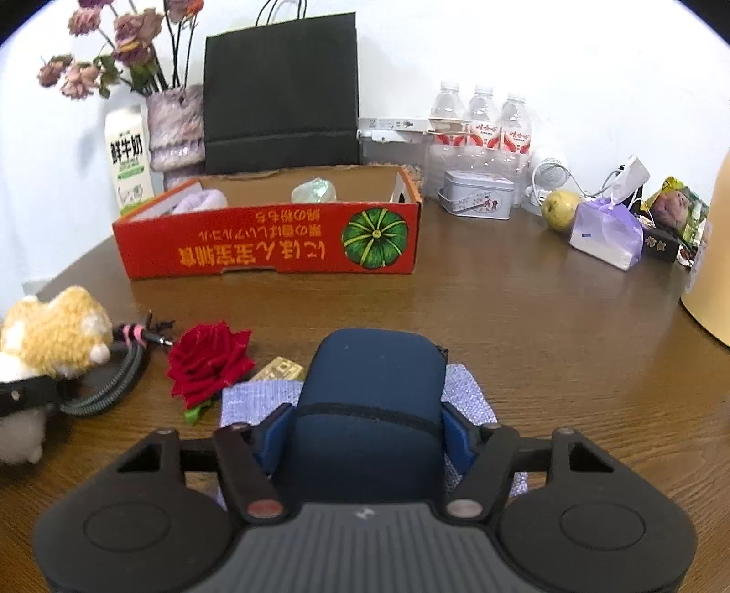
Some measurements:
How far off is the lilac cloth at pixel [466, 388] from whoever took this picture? about 15.6 centimetres
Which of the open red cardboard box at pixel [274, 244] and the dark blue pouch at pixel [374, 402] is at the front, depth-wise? the dark blue pouch
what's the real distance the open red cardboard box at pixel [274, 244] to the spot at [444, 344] about 17.7 centimetres
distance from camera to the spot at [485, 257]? about 35.9 centimetres
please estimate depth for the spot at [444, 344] about 23.3 centimetres
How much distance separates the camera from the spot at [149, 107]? about 39.5 centimetres
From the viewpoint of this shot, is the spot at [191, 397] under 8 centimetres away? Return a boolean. false
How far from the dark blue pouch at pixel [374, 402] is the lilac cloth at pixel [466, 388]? about 5.6 centimetres
